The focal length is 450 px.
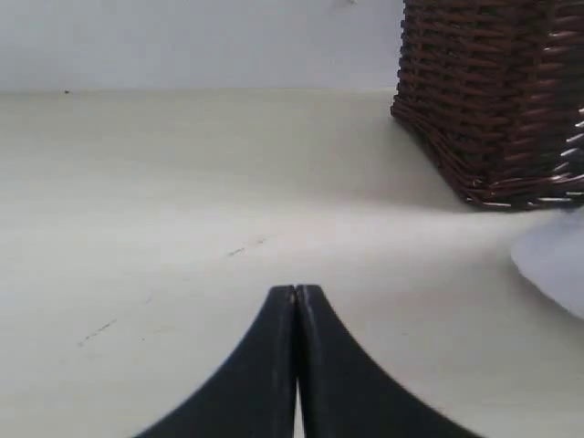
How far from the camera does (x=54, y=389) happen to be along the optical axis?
0.884 feet

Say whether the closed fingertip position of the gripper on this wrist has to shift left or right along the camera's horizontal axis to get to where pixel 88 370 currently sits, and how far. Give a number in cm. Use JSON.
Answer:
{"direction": "left", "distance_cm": 12.6}

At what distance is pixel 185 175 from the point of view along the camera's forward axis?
1.533 feet

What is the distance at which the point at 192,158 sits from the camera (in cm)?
49.7

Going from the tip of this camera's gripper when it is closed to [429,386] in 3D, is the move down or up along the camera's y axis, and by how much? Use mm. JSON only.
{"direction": "down", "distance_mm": 83}

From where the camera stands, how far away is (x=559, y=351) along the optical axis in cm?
30.1

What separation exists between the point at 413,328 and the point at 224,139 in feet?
1.04

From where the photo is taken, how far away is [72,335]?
0.30 m

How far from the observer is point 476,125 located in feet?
1.38

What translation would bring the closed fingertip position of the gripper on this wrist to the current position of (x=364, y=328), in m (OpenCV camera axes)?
(0.050, 0.058, 0.192)

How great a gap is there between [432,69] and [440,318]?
27.4 cm

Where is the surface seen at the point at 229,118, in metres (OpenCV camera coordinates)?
(-0.079, -0.104, 0.581)

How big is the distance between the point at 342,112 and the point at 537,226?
0.28 meters

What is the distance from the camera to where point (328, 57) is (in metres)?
0.66

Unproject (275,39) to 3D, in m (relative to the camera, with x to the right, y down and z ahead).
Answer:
(-0.021, -0.224, 0.636)

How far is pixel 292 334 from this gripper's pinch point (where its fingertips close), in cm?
2.8

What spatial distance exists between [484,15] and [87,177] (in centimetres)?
40.0

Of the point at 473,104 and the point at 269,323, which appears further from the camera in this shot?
the point at 473,104

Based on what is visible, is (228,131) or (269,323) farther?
(228,131)

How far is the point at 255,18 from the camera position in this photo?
0.62m

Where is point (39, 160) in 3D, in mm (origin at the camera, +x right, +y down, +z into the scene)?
(-266, -41, 482)

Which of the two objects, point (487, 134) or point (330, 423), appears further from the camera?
point (487, 134)

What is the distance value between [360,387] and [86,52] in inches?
26.04

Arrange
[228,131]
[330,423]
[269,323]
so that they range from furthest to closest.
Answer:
[228,131] > [269,323] > [330,423]

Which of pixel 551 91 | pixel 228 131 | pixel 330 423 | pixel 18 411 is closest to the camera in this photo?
pixel 330 423

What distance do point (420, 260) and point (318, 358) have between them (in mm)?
308

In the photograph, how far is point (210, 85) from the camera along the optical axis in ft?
2.17
